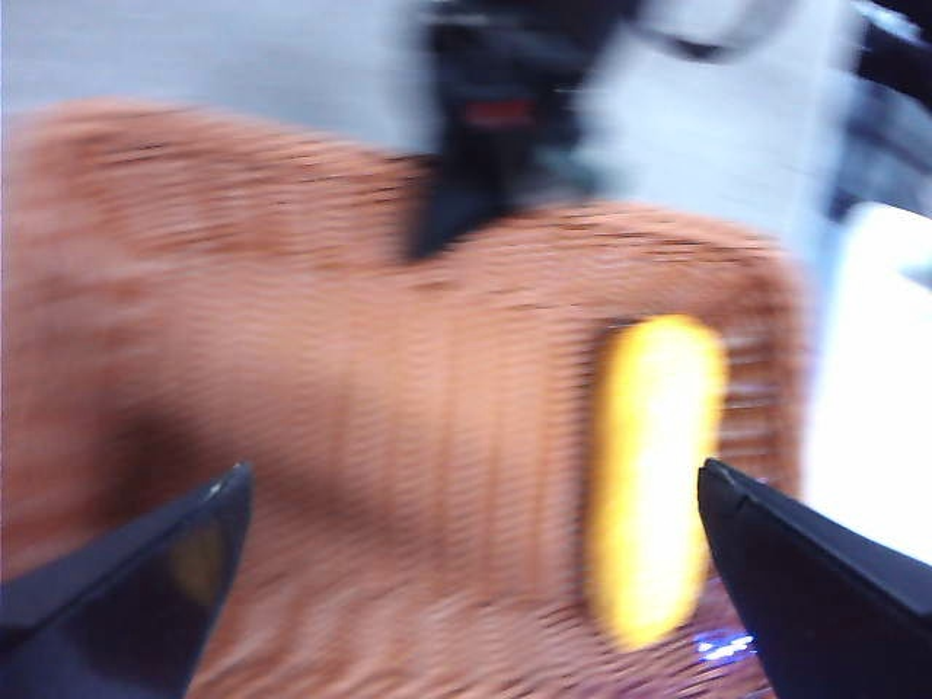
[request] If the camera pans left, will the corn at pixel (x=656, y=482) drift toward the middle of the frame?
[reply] no
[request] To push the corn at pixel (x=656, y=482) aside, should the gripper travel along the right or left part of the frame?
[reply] right
